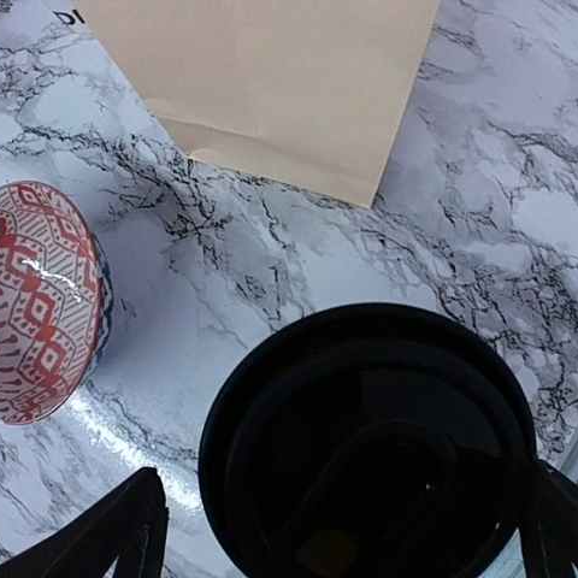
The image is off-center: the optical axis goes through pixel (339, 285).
1. With x right, y down, z forward as the camera axes, give the position of the black lid relative to the gripper's fingertips in meters.
(0.006, -0.013, 0.001)
